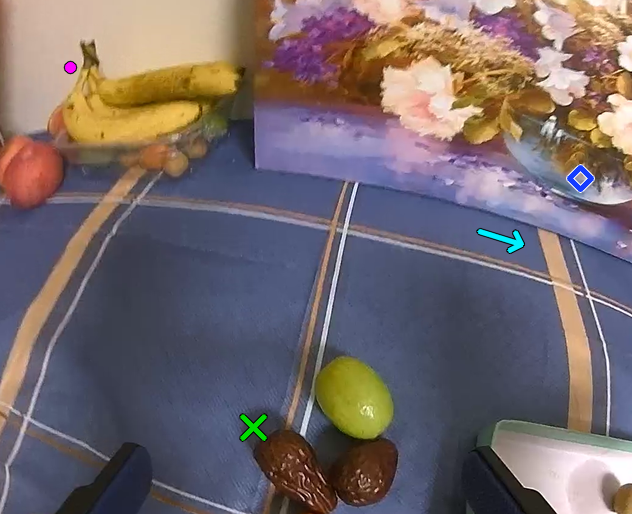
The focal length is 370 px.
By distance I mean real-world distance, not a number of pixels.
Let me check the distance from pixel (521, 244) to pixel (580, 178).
9.4 centimeters
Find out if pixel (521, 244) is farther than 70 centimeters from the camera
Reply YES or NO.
NO
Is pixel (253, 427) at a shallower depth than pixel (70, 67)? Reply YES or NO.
YES
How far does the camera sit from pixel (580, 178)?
28.7 centimeters
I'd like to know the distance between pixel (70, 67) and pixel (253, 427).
48.6 centimeters
